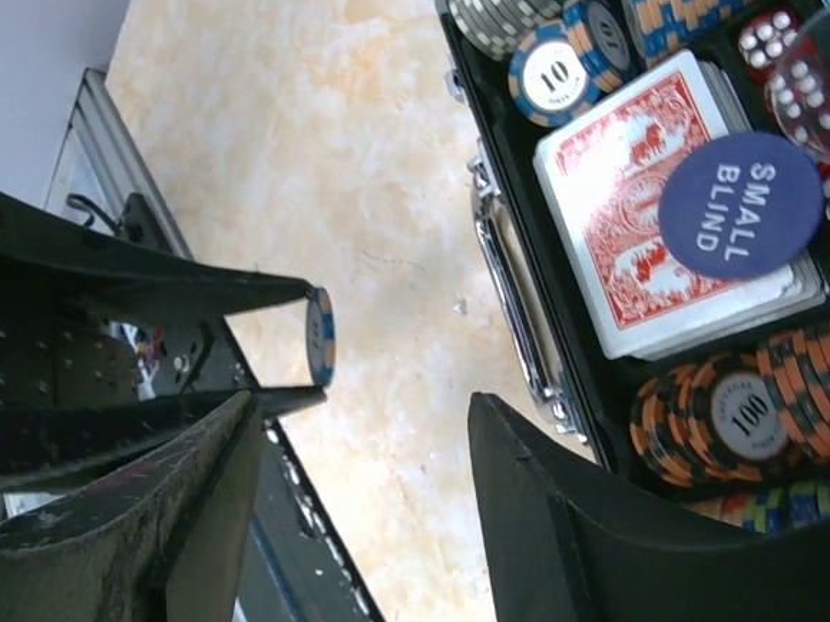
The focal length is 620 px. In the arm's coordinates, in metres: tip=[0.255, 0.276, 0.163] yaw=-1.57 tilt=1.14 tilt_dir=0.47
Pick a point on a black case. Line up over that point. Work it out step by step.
Black case: at (584, 391)
Going straight down, the gripper lands at: (584, 390)
Offset right in the picture ≈ -0.001 m
Offset up in the picture ≈ 0.000 m
Picture right, in the arm's axes = (cos(yaw), sin(yaw)) = (cos(-1.57), sin(-1.57)) = (0.001, -1.000)
Picture up, in the arm's axes = (-sin(yaw), cos(yaw)) = (1.000, 0.001)
Move = offset right * picture right + offset up * picture up = -0.001 * (0.001, -1.000) + 0.000 * (1.000, 0.001) = (0.000, 0.001) m
Goal = tip + move = (0.255, 0.276) + (0.000, 0.001) = (0.255, 0.277) m
Length of the move = sqrt(0.000^2 + 0.001^2) = 0.001 m
Lined up to begin with (within 0.02 m)? 0.001 < 0.02, so yes
